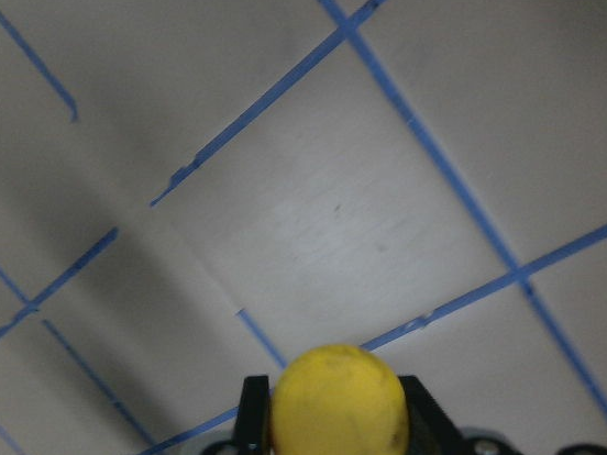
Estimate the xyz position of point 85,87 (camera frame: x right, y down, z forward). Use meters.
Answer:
(-0.201, -0.129, 0.465)

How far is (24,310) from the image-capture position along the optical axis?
615mm

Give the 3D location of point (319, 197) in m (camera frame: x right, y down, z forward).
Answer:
(0.014, -0.027, 0.450)

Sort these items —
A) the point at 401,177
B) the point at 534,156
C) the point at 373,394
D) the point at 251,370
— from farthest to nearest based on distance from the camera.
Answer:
the point at 251,370
the point at 401,177
the point at 534,156
the point at 373,394

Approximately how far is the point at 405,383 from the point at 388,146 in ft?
0.948

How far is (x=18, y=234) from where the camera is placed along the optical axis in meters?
0.565

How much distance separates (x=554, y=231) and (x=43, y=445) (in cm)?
72.0

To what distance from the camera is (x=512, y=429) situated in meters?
0.498

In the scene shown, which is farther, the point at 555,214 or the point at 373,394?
the point at 555,214

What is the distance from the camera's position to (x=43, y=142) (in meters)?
0.503

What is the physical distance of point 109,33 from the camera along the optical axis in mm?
435

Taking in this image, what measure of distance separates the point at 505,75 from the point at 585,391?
0.293 meters

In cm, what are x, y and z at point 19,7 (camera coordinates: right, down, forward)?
(-25.3, -19.7, 44.7)

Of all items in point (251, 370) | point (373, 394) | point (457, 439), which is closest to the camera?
point (457, 439)

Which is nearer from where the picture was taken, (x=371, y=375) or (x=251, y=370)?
(x=371, y=375)

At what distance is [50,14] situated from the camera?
17.43 inches

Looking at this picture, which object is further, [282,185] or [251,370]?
[251,370]

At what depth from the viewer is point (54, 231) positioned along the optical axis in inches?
21.62

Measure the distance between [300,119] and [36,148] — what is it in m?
0.279

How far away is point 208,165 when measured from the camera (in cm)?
46.5

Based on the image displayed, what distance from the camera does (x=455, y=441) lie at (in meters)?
0.116

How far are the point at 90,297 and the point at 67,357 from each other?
111 mm

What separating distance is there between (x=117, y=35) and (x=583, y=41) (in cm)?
36.3
